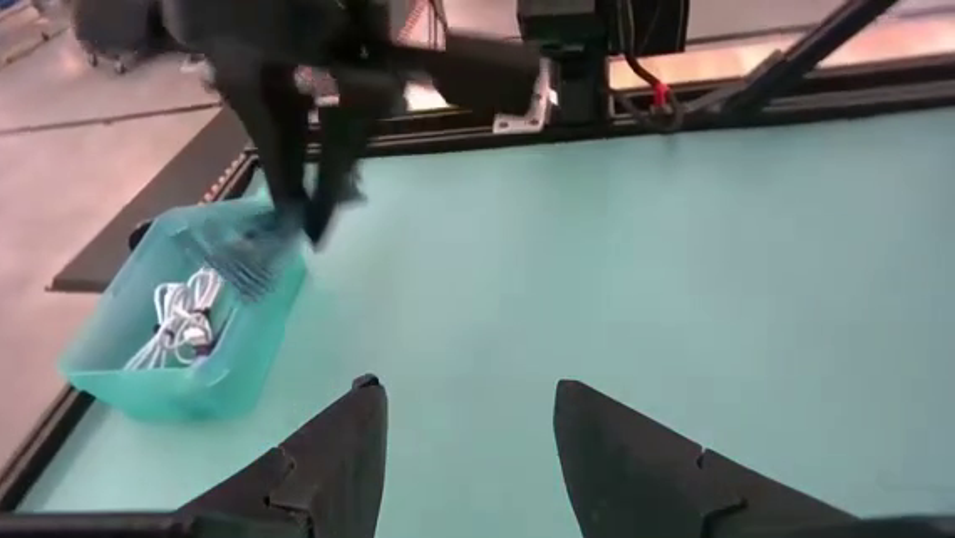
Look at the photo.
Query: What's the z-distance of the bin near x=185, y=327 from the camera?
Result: About 42.9 cm
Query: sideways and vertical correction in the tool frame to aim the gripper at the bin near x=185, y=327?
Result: Left: 20.0 cm and down: 10.7 cm
